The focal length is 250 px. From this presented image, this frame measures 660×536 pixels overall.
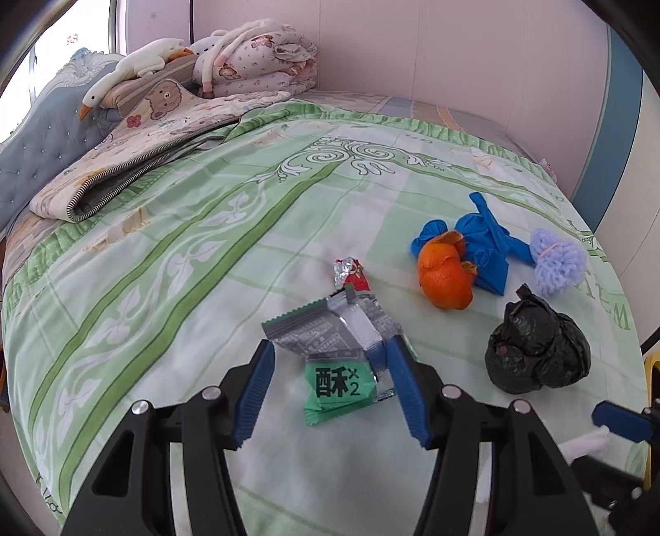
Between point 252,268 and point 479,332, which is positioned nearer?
point 479,332

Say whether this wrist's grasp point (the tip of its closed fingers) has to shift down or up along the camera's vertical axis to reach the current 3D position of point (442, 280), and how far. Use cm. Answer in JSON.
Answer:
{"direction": "up", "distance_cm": 3.5}

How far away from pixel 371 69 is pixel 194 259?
61.90 inches

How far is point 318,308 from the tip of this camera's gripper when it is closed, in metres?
0.02

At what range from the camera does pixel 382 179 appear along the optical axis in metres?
0.32

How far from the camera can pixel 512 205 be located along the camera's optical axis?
0.30 meters

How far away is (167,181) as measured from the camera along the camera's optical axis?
33.9cm

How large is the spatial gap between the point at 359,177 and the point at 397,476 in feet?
1.08

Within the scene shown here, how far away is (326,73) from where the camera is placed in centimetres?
120.8

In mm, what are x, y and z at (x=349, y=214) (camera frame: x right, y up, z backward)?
(19, 70, -260)

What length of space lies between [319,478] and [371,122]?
737mm

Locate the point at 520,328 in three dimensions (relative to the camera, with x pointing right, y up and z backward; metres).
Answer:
(0.115, -0.029, -0.120)

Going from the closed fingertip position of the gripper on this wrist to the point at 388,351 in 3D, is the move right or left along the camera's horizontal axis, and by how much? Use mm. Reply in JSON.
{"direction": "right", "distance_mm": 27}

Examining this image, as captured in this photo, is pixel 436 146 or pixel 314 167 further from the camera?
pixel 436 146

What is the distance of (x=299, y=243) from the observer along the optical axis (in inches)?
8.92

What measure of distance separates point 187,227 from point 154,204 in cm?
10.9

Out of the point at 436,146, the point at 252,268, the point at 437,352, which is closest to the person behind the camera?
the point at 437,352

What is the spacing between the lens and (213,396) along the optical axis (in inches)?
2.89

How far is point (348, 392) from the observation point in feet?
0.40

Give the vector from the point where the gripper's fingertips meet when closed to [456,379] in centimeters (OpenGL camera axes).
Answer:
(8.1, -2.8, -0.8)

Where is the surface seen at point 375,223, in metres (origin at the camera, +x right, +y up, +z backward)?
(0.046, 0.058, -0.250)

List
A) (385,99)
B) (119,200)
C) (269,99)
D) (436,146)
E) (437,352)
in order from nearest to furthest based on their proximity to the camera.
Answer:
(437,352)
(119,200)
(436,146)
(269,99)
(385,99)

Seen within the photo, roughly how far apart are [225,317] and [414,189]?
10.90 inches

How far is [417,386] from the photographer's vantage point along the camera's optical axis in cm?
8.1

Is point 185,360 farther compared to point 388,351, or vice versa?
point 185,360

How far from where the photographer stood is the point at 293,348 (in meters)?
0.13

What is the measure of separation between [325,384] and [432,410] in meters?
0.07
